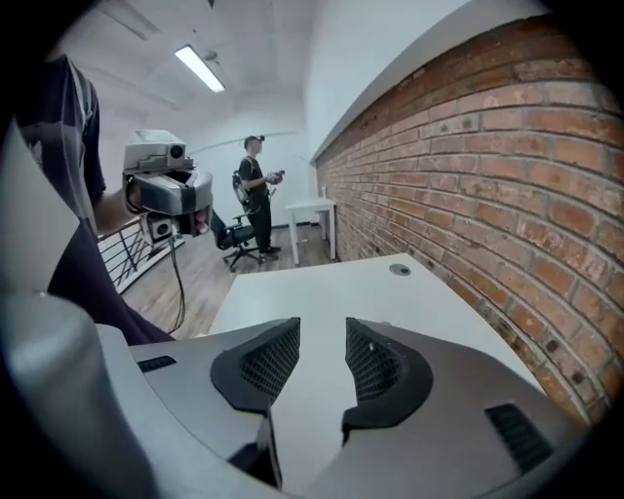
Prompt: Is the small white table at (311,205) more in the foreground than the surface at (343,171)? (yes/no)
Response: no

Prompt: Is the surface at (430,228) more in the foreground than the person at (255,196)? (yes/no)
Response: yes

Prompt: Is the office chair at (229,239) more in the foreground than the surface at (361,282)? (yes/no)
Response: no

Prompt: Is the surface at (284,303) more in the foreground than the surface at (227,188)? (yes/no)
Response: yes

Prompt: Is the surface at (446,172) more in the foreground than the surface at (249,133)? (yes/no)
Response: yes

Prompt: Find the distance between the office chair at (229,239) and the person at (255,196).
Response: 0.64 metres

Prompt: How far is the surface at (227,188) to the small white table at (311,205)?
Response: 2.49 metres

